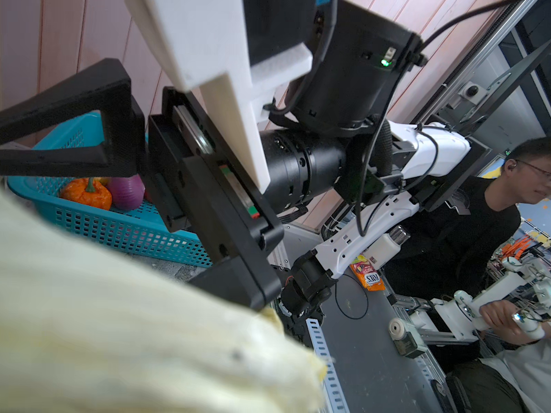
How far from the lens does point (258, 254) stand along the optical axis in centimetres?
9.5

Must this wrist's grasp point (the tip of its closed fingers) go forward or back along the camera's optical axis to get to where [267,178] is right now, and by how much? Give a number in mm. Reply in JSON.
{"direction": "forward", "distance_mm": 24}

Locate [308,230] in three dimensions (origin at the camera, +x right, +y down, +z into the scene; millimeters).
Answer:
(118, 84, 833)

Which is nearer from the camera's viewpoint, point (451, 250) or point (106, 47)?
point (106, 47)

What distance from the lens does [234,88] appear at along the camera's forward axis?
6.9cm

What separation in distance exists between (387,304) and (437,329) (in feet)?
0.84

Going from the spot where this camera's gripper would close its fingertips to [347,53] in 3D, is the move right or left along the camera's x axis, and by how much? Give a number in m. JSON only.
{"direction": "right", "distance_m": 0.037}

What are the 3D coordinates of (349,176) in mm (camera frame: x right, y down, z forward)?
(63, -24, 198)

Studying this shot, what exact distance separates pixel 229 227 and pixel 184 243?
13.57 inches

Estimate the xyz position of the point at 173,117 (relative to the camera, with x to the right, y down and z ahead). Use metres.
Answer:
(-0.059, -0.047, 0.134)

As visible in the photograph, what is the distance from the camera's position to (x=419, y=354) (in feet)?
2.01

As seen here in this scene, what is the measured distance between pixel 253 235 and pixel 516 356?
1.27 m

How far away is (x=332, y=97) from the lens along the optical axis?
0.14 m

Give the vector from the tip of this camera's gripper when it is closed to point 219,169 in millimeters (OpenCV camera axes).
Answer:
(-26, -70, 17)

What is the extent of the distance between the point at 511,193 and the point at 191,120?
1264 mm

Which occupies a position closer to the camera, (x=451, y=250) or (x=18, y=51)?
(x=18, y=51)

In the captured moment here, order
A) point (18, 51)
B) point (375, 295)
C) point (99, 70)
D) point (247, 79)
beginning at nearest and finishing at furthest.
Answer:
point (247, 79) < point (99, 70) < point (18, 51) < point (375, 295)

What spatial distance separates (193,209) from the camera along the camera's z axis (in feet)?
0.37

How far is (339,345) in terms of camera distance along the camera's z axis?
526mm

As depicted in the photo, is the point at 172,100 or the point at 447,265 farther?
the point at 447,265

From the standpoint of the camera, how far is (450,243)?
41.89 inches

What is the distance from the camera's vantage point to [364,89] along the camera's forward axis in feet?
0.44

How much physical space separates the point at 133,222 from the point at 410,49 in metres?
0.36

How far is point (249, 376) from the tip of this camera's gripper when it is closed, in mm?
27

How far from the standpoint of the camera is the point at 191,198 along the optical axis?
0.11m

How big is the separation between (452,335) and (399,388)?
1.476 feet

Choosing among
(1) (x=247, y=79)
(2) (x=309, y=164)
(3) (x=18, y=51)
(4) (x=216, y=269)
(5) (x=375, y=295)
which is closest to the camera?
(1) (x=247, y=79)
